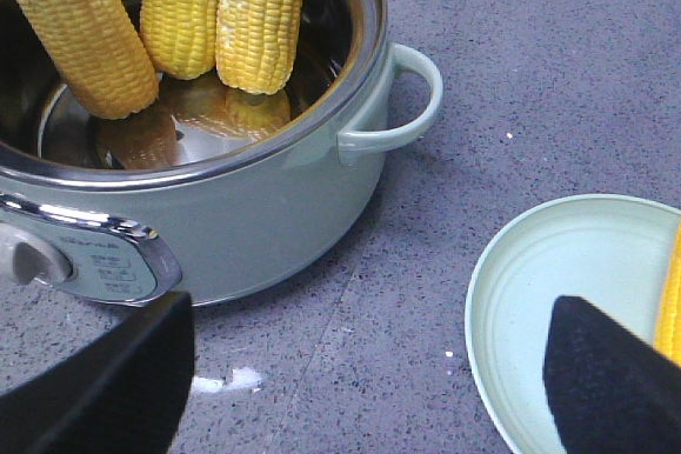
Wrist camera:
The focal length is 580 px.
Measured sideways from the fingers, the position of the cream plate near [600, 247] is 14.5 centimetres to the right.
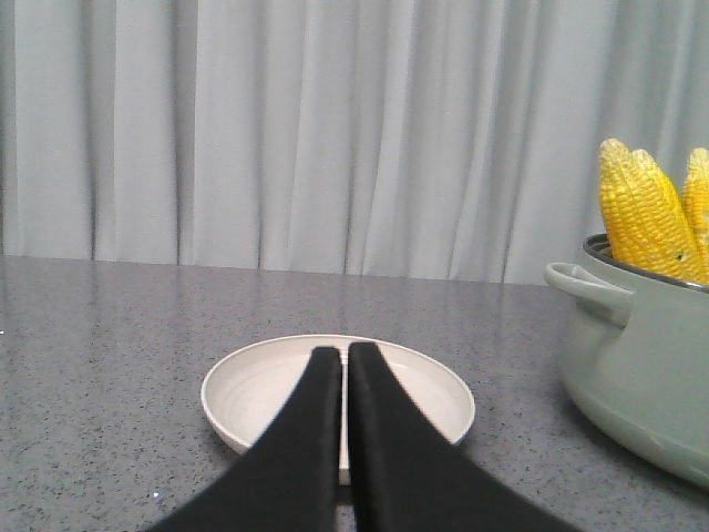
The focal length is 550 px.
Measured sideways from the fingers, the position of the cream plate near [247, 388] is 6.8 centimetres to the left.
